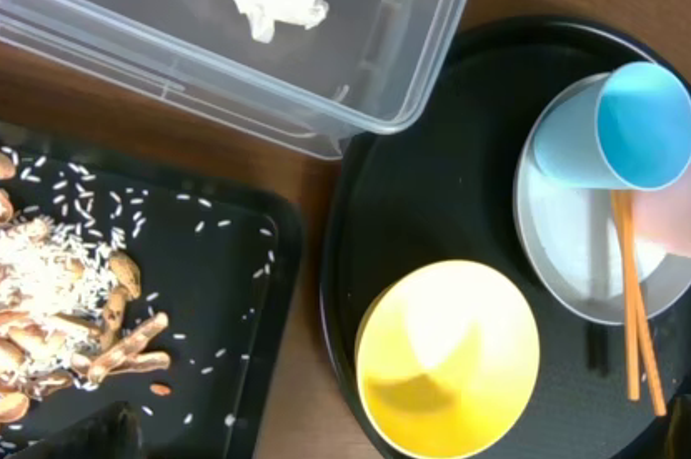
Operator: Which direction, right or left, would you tug the pale round plate located at (x=565, y=227) to get it farther from the middle of the image?
Robot: Right
Operator: Relative to the pale round plate located at (x=565, y=227), is steering to the right a move toward or away from it?
Robot: Toward
